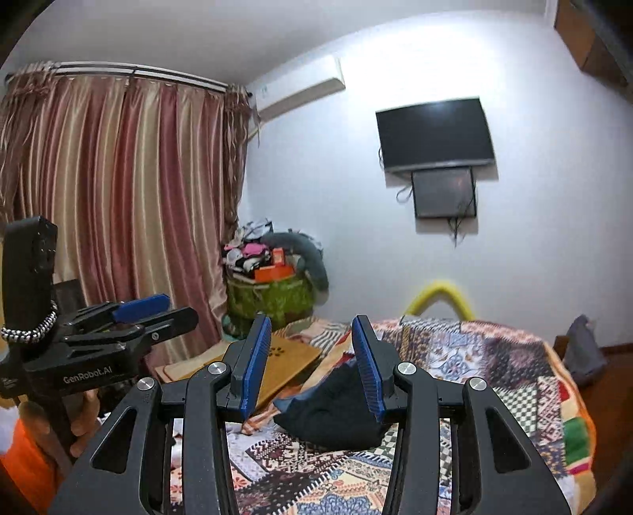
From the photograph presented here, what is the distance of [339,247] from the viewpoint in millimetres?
1821

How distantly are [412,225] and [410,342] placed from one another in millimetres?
934

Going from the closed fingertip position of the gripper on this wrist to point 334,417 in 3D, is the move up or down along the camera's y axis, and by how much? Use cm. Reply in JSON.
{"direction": "down", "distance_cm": 33.9}

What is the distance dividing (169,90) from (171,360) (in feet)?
7.040

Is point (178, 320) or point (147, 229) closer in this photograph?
point (178, 320)

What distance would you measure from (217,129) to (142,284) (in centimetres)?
149.4

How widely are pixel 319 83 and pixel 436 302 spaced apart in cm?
179.8

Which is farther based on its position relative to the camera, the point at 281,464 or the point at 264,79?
the point at 264,79

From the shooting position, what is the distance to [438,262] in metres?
1.418

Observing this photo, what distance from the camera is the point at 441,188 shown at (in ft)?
4.123

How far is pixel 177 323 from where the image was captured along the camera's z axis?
5.81 inches

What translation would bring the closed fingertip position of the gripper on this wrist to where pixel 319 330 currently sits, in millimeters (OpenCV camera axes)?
(49, 295, 1037)

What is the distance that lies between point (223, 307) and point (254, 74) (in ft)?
7.182

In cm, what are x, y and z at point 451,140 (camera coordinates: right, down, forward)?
(85.2, -72.9, 115.1)

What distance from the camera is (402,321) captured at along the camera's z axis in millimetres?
879

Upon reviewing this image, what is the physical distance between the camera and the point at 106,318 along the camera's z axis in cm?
15.3

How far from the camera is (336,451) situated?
0.396 metres

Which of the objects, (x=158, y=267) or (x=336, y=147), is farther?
(x=336, y=147)

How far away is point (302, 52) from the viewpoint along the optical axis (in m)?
1.561

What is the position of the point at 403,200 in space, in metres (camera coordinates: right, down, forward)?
(0.620, -0.406, 1.481)

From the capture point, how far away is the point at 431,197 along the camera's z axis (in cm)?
130.3

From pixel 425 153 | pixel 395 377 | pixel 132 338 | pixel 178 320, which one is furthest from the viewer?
pixel 425 153

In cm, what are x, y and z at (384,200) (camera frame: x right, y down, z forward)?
(50.9, -41.8, 155.9)

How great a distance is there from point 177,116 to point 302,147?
110.5 cm

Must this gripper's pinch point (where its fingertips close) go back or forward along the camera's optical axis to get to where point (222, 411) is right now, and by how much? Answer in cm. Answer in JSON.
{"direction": "back", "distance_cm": 6.1}

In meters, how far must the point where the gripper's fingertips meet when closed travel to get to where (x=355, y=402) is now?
0.543

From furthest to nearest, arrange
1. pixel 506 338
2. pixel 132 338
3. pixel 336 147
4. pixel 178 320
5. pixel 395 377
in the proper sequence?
pixel 336 147
pixel 506 338
pixel 178 320
pixel 132 338
pixel 395 377
